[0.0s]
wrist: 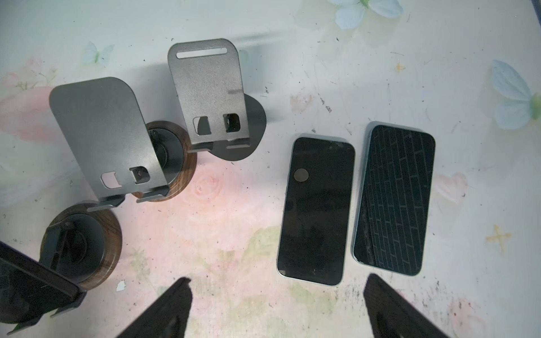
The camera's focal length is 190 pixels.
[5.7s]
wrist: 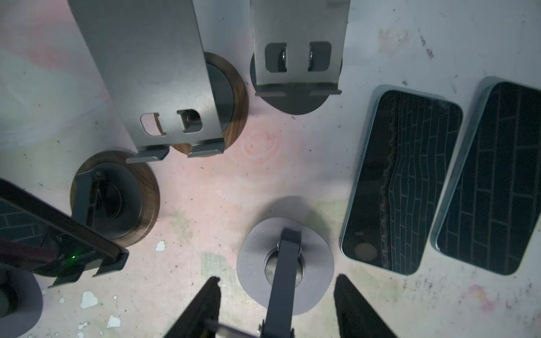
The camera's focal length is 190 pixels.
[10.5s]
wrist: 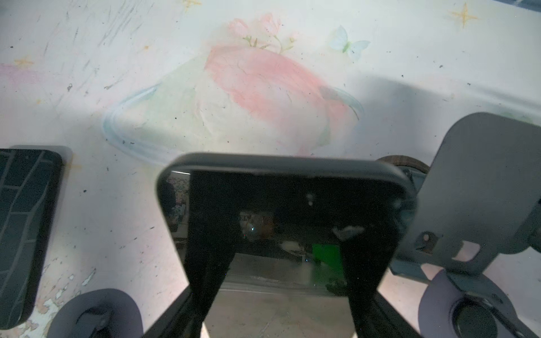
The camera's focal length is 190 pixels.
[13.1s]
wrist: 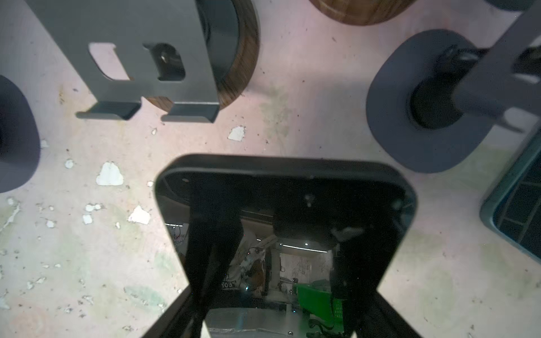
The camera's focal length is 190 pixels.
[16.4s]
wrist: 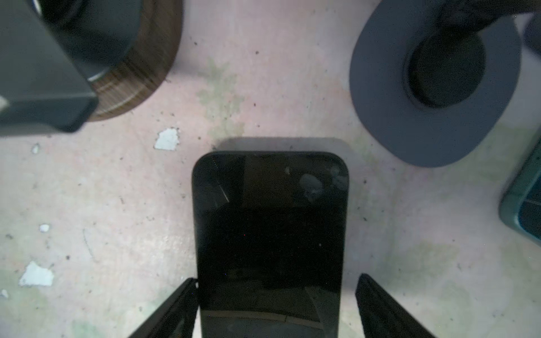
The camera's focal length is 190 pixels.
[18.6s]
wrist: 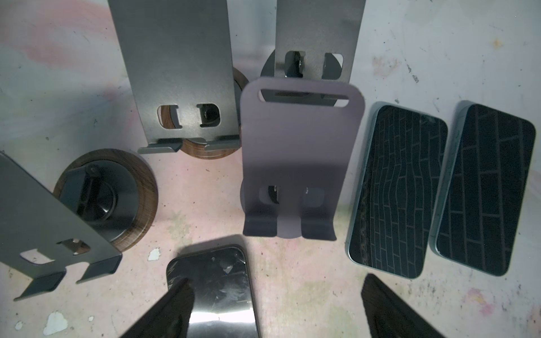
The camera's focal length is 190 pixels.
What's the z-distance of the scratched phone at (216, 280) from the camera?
The distance between the camera and the scratched phone at (216, 280) comes out to 16.8cm.
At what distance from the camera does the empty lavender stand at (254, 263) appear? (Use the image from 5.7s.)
Seen from the camera, the empty lavender stand at (254, 263) lies at a depth of 16.8cm.
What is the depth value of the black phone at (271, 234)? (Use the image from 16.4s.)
The black phone at (271, 234) lies at roughly 8.8cm from the camera.
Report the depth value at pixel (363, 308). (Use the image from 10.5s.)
The estimated depth of pixel (363, 308) from the camera is 6.8cm.
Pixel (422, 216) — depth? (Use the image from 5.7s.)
In camera coordinates, pixel (422, 216) has a depth of 16.9cm.
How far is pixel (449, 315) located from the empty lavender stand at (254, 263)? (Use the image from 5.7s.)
The 3D distance between pixel (449, 315) and the empty lavender stand at (254, 263) comes to 18.6cm.
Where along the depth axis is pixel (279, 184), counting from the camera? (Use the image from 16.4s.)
From where the picture was taken, pixel (279, 184) is about 8.5cm away.
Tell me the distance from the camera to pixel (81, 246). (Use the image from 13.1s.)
Pixel (81, 246) is at a depth of 14.8cm.
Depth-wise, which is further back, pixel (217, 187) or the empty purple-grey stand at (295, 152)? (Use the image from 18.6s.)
For pixel (217, 187) versus the empty purple-grey stand at (295, 152), the deeper object is pixel (217, 187).
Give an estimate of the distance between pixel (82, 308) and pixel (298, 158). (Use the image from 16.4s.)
Pixel (298, 158) lies at a distance from pixel (82, 308) of about 13.3cm.
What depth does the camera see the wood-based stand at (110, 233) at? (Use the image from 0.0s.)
The photo places the wood-based stand at (110, 233) at a depth of 21.8cm.
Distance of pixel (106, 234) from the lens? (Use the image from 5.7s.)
Measured from the camera, pixel (106, 234) is 18.8cm away.
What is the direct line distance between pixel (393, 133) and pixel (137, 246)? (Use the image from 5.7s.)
The Euclidean distance from pixel (393, 133) to pixel (137, 246) measures 27.0cm.
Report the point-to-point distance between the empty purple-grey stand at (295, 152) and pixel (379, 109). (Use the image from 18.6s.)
The estimated distance from pixel (379, 109) to the empty purple-grey stand at (295, 152) is 13.4cm.
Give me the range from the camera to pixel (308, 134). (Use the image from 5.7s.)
The camera is separated from pixel (308, 134) by 18.2cm.
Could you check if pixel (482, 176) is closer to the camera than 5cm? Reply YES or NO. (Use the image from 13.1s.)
NO.
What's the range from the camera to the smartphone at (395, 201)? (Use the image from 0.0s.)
In camera coordinates, the smartphone at (395, 201) has a depth of 20.7cm.
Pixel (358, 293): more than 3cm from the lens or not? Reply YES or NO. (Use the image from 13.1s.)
YES.
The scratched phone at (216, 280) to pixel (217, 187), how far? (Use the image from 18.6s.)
Going straight from the scratched phone at (216, 280) to pixel (217, 187) covers 7.9cm.
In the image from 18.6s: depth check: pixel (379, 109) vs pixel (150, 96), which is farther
Between pixel (379, 109) and pixel (150, 96), the one lying at greater depth is pixel (379, 109).
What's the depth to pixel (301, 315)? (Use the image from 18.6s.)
The estimated depth of pixel (301, 315) from the camera is 17.5cm.
